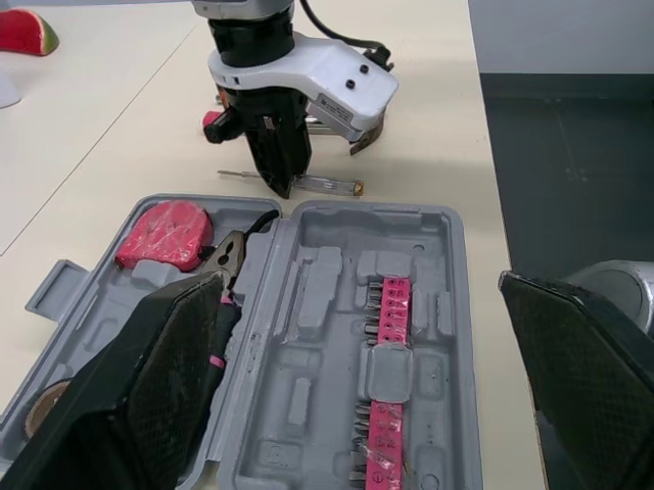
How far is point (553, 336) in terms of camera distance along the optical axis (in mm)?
80

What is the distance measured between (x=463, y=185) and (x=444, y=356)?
0.150m

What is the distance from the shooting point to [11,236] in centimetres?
32.8

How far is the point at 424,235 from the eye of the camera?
278 mm

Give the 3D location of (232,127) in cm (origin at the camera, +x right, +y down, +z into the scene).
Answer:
(-6.4, -7.6, 26.1)

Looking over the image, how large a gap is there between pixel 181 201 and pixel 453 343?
21.7 centimetres

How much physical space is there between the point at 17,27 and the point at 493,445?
73.6 centimetres

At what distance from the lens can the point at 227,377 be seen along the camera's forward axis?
8.59 inches

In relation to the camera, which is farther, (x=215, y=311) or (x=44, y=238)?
(x=44, y=238)

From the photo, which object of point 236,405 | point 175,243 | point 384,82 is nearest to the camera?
point 236,405

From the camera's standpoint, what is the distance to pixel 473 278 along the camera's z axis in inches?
10.29

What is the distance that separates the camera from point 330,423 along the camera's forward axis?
206 millimetres

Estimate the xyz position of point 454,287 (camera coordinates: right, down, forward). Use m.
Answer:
(0.074, 0.026, 0.240)

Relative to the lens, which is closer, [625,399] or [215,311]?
[625,399]

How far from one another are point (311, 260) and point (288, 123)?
3.66 inches

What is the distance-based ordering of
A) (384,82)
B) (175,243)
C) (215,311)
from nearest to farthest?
(215,311) < (384,82) < (175,243)

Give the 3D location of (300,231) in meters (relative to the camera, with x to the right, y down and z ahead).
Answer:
(-0.021, -0.009, 0.283)

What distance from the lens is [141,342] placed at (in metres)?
0.065

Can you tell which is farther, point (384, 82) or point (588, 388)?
point (384, 82)

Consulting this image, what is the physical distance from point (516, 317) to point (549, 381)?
0.018m

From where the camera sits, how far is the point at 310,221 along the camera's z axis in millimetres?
289

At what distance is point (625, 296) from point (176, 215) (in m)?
0.342

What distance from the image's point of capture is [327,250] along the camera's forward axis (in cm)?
26.8
